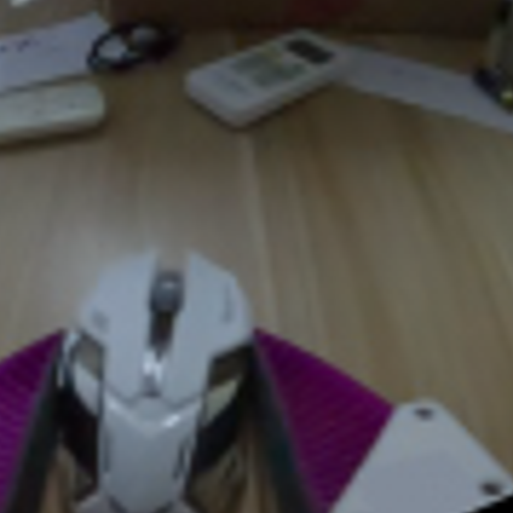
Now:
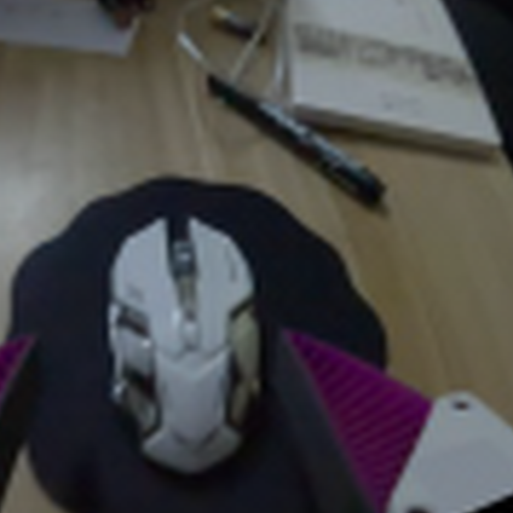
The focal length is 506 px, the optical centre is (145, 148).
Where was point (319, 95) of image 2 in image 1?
out of view
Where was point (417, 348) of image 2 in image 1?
out of view
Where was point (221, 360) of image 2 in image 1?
moved
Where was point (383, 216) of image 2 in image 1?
out of view
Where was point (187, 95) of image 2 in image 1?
out of view
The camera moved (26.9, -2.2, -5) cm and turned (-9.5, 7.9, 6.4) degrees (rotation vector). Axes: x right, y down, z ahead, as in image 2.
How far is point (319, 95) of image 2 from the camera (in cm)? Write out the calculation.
Match in image 1: out of view, so can't triangulate
Estimated depth ≈ 34.2 cm
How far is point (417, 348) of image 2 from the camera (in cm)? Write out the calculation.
Match in image 1: out of view, so can't triangulate
Estimated depth ≈ 23.4 cm
